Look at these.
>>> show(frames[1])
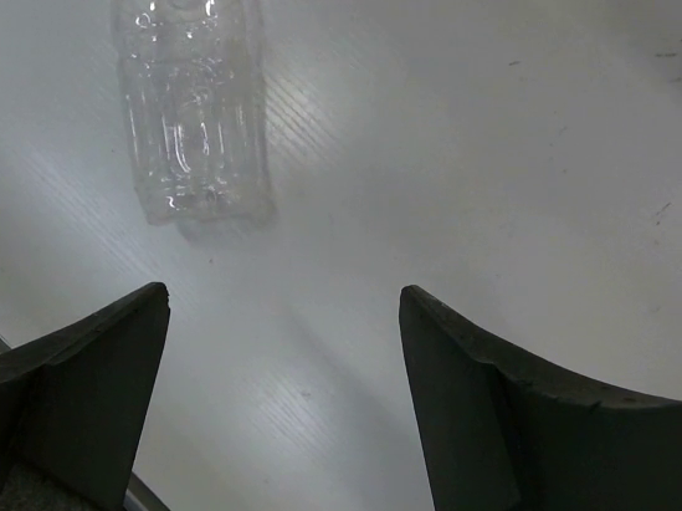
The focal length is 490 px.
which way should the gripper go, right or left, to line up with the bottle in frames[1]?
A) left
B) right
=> A)
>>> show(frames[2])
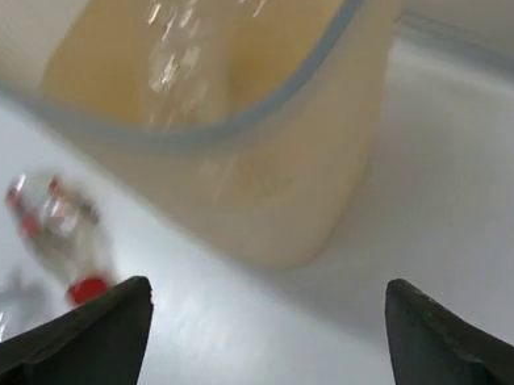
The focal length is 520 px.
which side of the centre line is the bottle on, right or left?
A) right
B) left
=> B)
